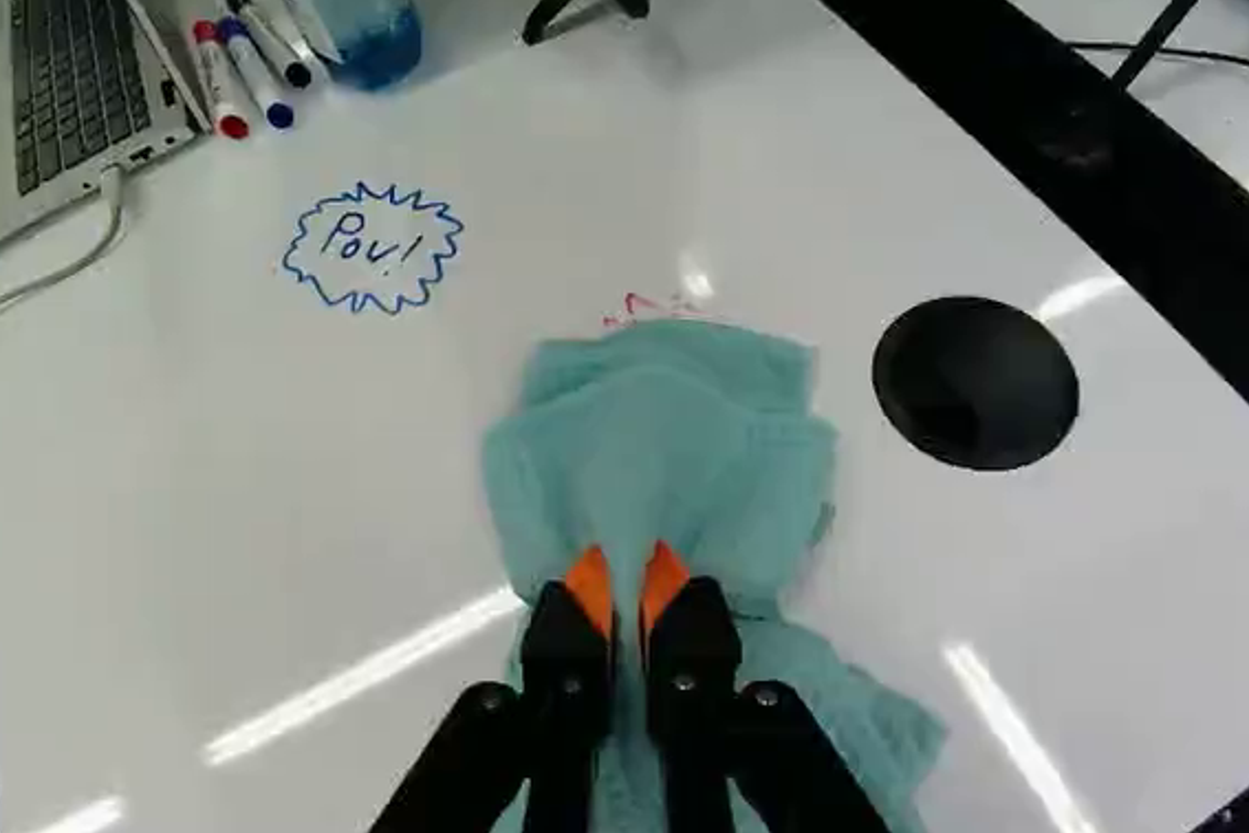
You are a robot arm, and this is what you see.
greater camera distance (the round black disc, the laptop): The laptop.
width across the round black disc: 92 millimeters.
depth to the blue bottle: 304 millimeters.
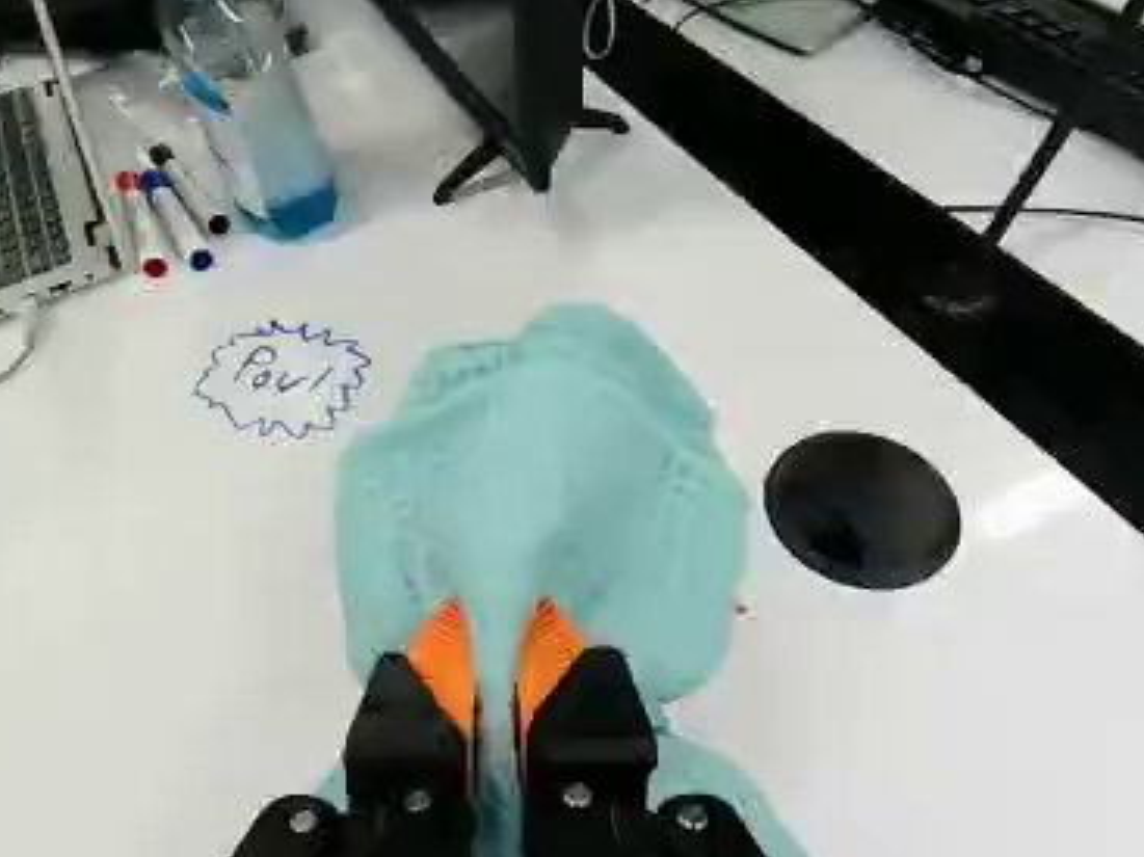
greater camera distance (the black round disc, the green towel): The black round disc.
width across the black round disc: 90 millimeters.
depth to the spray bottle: 434 millimeters.
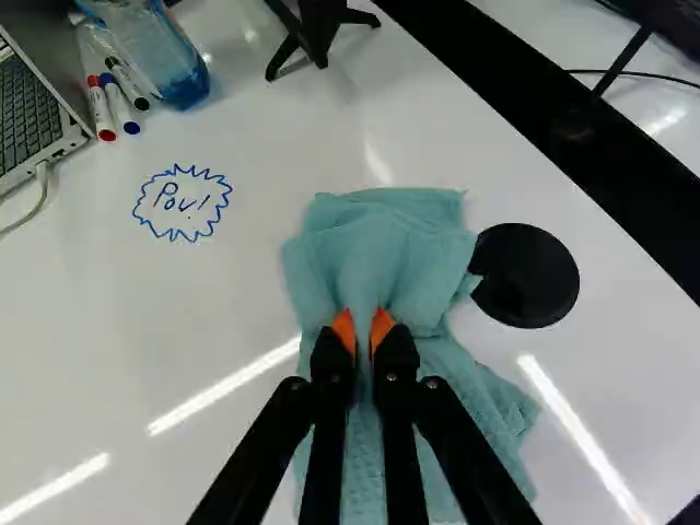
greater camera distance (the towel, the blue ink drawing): The blue ink drawing.
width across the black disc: 77 millimeters.
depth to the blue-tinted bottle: 266 millimeters.
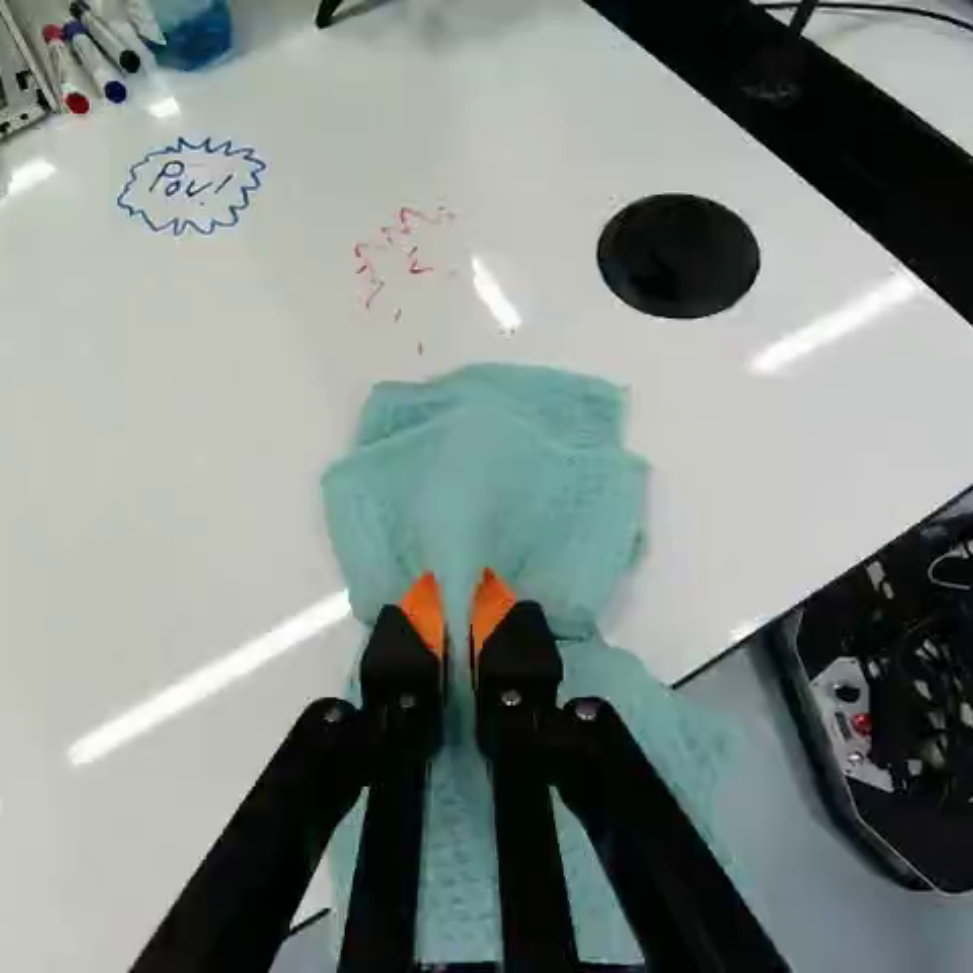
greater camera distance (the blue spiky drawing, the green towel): The blue spiky drawing.
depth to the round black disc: 279 millimeters.
